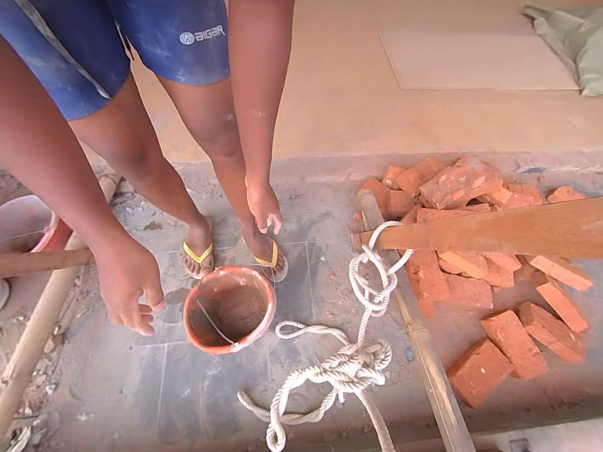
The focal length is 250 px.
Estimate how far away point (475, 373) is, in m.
0.779
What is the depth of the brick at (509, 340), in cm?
85.2
